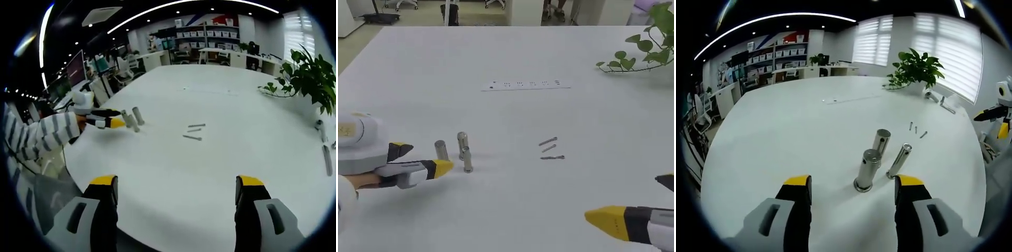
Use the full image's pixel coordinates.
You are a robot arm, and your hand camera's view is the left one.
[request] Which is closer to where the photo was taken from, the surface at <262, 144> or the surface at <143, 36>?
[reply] surface at <262, 144>
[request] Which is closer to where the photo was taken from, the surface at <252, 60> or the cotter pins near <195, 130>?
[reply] cotter pins near <195, 130>
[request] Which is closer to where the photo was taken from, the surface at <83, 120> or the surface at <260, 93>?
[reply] surface at <83, 120>
